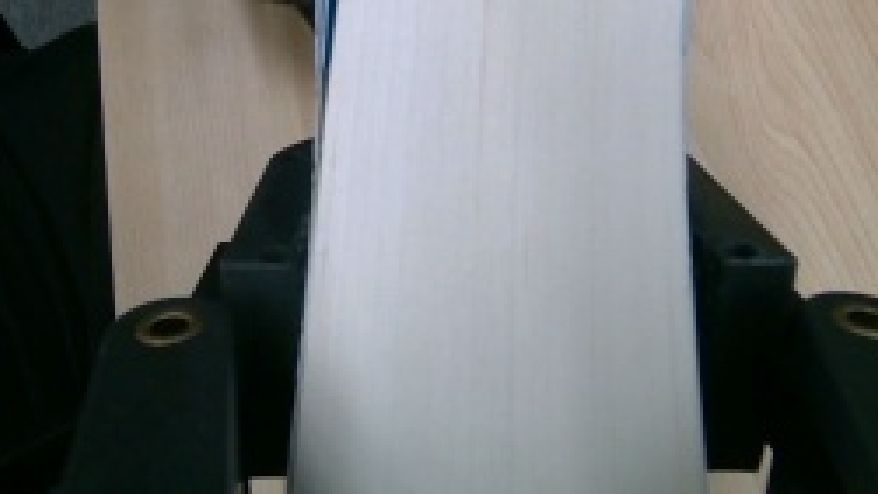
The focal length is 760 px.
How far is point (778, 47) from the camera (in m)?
0.324
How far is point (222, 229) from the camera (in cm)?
30.3
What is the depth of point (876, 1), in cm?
33.0
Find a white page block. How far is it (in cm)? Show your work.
Position in the image: (512, 141)
Edge pixels: (327, 140), (683, 140)
Span in pixels = 683 - 327 = 356 px
Actual span ≈ 3.5 cm
Depth = focal length * actual span / span in pixels = 760 * 3.5 / 356 = 7.5 cm
